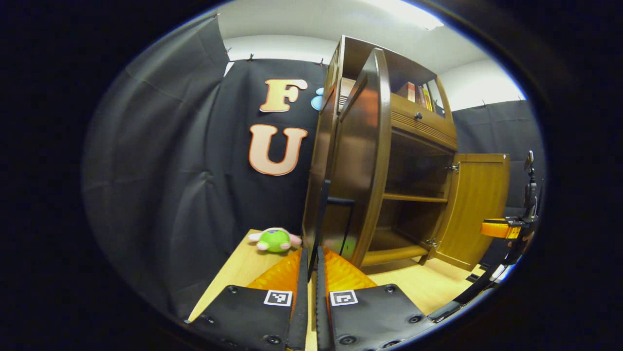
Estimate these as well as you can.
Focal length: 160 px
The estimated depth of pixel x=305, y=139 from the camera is 25 inches.
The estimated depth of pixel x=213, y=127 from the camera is 24 inches.
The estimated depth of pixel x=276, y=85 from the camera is 25 inches.
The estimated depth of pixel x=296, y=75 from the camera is 25 inches.
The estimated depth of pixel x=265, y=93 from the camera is 25 inches.
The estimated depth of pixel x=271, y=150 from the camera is 26 inches.
